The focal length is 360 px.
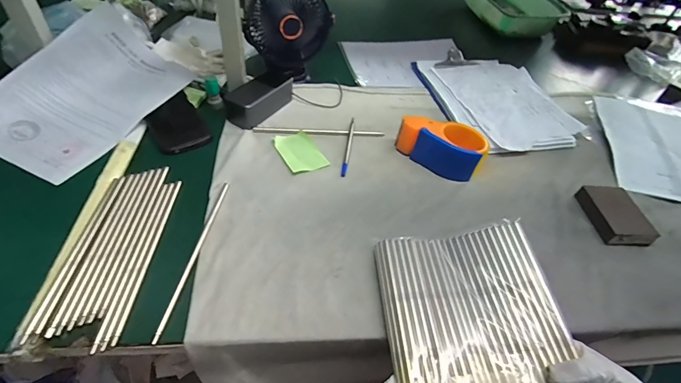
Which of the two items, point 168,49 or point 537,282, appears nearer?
point 537,282

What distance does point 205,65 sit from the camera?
28.05 inches

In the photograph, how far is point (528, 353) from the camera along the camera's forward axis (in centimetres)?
34.4

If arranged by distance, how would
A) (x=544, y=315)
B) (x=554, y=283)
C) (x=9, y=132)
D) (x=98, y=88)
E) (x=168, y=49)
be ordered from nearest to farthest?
(x=544, y=315)
(x=554, y=283)
(x=9, y=132)
(x=98, y=88)
(x=168, y=49)

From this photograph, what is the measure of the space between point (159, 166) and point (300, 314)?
306mm

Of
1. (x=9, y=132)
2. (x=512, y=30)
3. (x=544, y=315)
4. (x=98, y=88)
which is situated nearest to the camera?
(x=544, y=315)

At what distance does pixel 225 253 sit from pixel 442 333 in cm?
26.2

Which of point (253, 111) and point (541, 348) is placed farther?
point (253, 111)

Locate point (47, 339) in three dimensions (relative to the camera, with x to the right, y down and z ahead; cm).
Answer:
(-28.6, 14.4, 34.7)

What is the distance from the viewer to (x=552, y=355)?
343mm

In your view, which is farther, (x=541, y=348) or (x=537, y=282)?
(x=537, y=282)

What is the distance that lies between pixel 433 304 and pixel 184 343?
260 millimetres

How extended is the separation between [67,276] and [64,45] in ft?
1.402

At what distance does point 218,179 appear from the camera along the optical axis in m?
0.515

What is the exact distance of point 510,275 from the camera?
40.1 cm

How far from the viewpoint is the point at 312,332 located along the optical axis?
0.382 m

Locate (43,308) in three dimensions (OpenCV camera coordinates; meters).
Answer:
(-0.307, 0.121, 0.368)

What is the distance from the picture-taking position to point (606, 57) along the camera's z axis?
1.043 m

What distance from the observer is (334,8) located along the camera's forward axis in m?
1.305

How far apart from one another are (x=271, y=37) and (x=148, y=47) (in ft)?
0.774

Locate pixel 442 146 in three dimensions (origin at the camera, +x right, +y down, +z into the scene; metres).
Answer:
(0.158, -0.070, 0.554)

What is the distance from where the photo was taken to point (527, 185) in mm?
581

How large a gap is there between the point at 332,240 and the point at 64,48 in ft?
1.842
